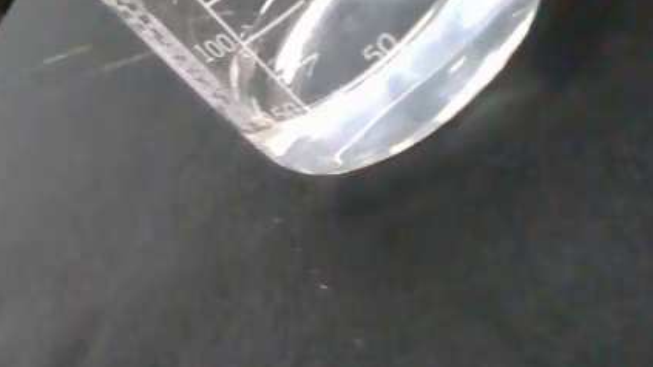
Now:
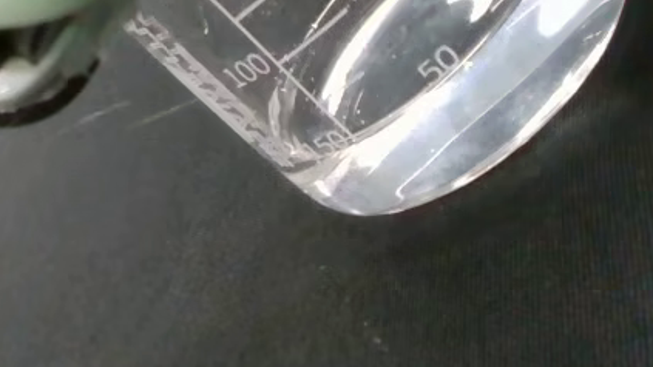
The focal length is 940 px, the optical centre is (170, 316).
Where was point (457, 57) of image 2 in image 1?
[396, 43]
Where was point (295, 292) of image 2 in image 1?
[252, 241]
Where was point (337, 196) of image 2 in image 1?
[290, 157]
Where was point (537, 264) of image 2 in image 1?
[458, 225]
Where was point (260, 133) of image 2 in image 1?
[224, 100]
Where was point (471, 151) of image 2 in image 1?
[407, 122]
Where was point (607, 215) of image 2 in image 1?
[515, 185]
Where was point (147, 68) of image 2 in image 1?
[107, 15]
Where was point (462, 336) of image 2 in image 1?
[394, 285]
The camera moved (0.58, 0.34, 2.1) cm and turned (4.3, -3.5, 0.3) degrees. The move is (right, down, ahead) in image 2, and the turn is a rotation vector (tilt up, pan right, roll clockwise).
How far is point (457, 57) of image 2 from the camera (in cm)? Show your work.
Match in image 1: (396, 43)
Lens distortion: small
Corrected for the turn = (396, 43) rotated by (-4.3, 3.5, -0.3) degrees = (452, 113)
Disparity in y = 113 - 57 = 56 px
Pixels from centre = 113 - 316 = -203 px
Depth = (focal length * move down - pixels from centre * move ahead) / disparity = (940 * 0.34 - (-203) * 2.1) / 56 = (319.6 - (-426.3)) / 56 = 745.9 / 56 = 13.3 cm
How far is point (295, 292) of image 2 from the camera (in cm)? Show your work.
Match in image 1: (252, 241)
Lens distortion: small
Corrected for the turn = (252, 241) rotated by (-4.3, 3.5, -0.3) degrees = (310, 311)
Disparity in y = 311 - 292 = 19 px
Pixels from centre = 311 - 316 = -5 px
Depth = (focal length * move down - pixels from centre * move ahead) / disparity = (940 * 0.34 - (-5) * 2.1) / 19 = (319.6 - (-10.5)) / 19 = 330.1 / 19 = 17.4 cm
